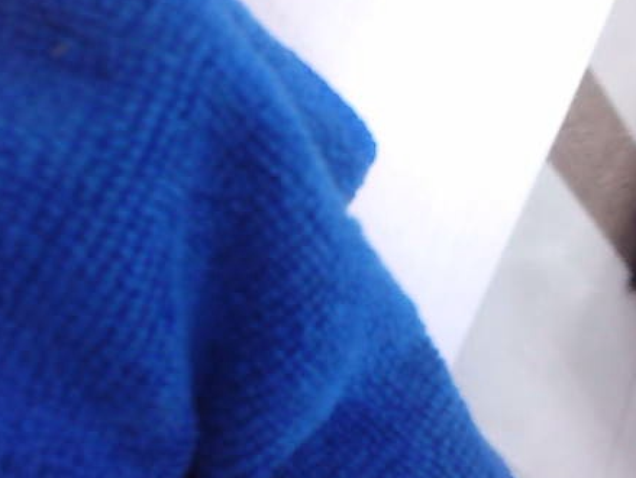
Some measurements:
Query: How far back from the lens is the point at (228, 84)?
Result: Somewhere near 3.0 inches.
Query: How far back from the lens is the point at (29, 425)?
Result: Somewhere near 2.9 inches.
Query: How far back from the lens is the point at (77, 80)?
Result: Somewhere near 2.9 inches.
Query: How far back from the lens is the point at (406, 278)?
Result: Somewhere near 5.5 inches.
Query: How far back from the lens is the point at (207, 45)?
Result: Somewhere near 3.0 inches.
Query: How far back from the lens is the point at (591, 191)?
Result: Somewhere near 61.2 inches.
